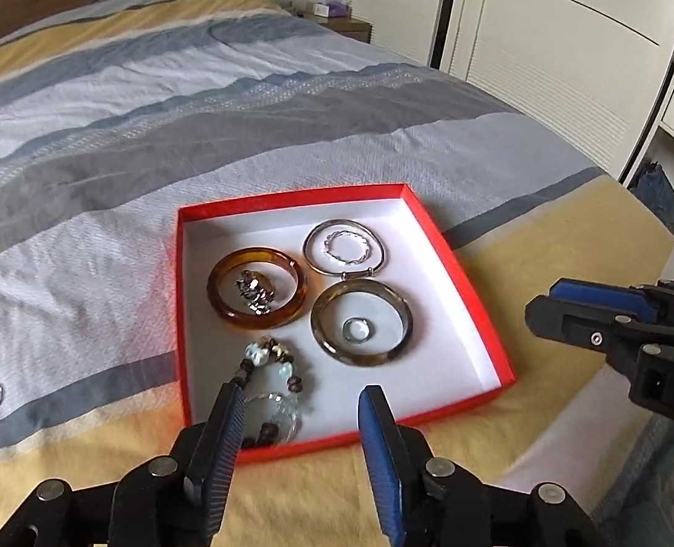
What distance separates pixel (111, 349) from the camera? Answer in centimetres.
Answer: The depth is 22.8 centimetres.
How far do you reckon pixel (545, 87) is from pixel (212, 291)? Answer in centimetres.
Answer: That's roughly 137.6 centimetres.
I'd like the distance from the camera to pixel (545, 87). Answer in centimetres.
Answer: Its depth is about 110.9 centimetres.
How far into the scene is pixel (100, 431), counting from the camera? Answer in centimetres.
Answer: 18.8 centimetres.
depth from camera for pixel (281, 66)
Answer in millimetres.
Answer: 663 millimetres.
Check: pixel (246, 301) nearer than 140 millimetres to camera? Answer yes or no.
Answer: no
